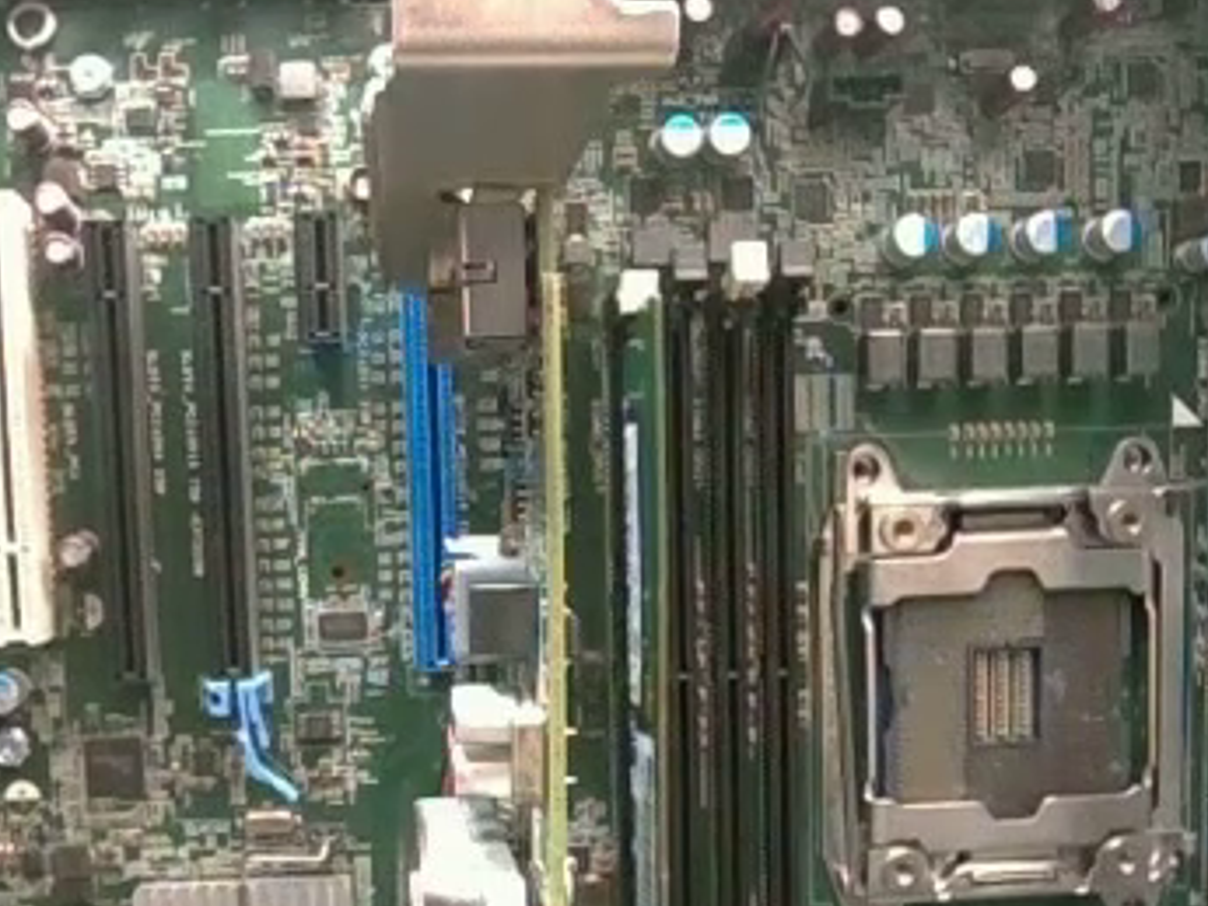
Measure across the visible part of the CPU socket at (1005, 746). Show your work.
Real size ~ 8.3 cm
Opposite edges: (999, 491), (1009, 897)
Size in pixels = sqrt((1009 - 999)**2 + (897 - 491)**2) = 406 px
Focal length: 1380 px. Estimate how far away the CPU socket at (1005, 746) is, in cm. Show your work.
Depth = focal length * real size / size in pixels = 1380 * 8.3 / 406 = 28.2 cm
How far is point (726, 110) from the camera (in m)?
0.271
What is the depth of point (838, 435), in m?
0.277
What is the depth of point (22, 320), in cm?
26.3
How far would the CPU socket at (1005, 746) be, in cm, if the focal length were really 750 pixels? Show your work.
Depth = focal length * real size / size in pixels = 750 * 8.3 / 406 = 15.3 cm
